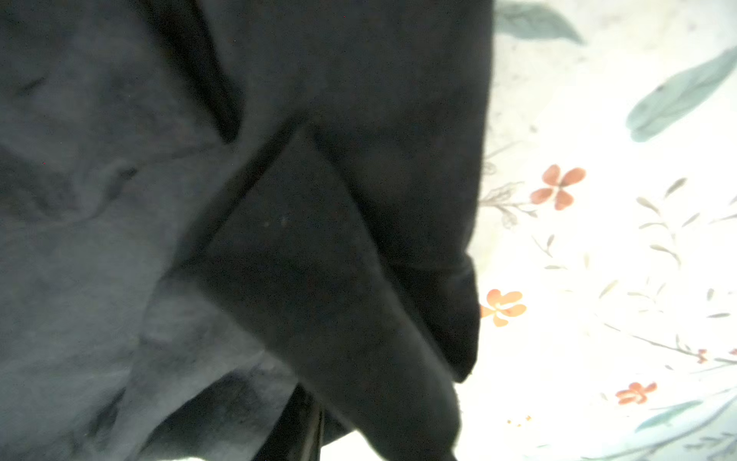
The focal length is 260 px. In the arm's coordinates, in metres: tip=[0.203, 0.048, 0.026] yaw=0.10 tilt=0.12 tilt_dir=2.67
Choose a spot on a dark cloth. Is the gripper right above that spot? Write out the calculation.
Dark cloth: pixel (242, 151)
Where the gripper would land: (356, 343)
Gap right in the picture ≈ -0.033 m
Gap up in the picture ≈ 0.072 m
Picture right, in the arm's axes = (cos(yaw), sin(yaw)) = (cos(0.10), sin(0.10)) = (0.995, 0.100)
Picture up, in the arm's axes = (-sin(yaw), cos(yaw)) = (-0.100, 0.995)
Move = gap right * picture right + gap up * picture up = -0.033 * (0.995, 0.100) + 0.072 * (-0.100, 0.995) = (-0.040, 0.068) m
New position = tip + move = (0.203, 0.048) + (-0.040, 0.068) = (0.163, 0.116) m
Length of the move = sqrt((-0.040)^2 + 0.068^2) = 0.079 m
Lined up (within 0.02 m)? 0.079 >= 0.02, so no
